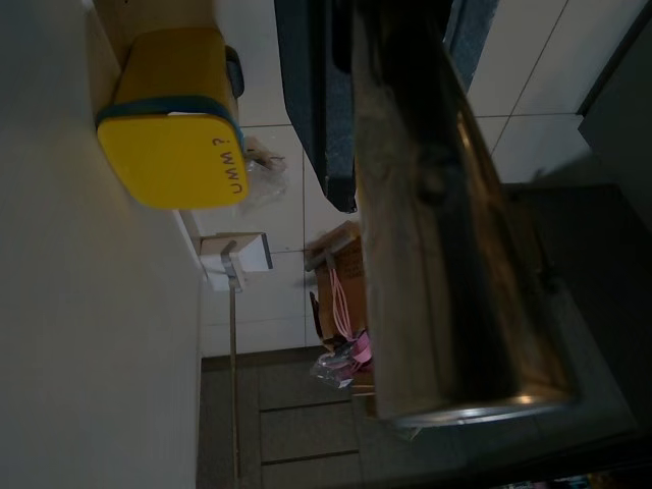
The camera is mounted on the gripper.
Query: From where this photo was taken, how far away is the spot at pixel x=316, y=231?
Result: 50.7in
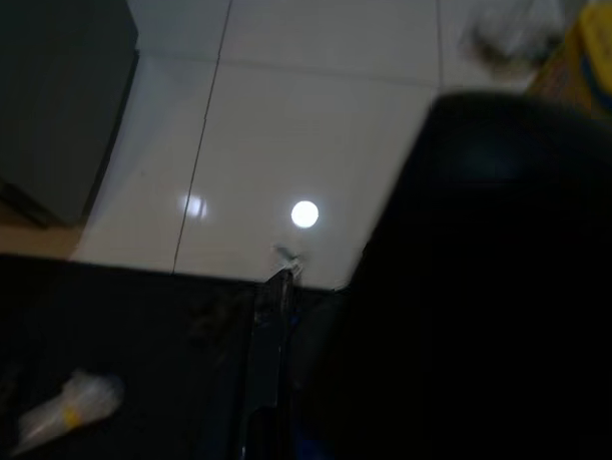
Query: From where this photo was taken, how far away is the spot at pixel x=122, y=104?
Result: 33.7in
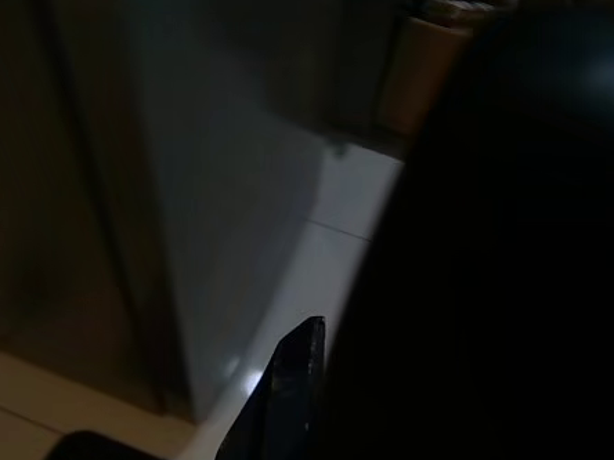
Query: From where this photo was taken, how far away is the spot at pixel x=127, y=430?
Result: 30.8in
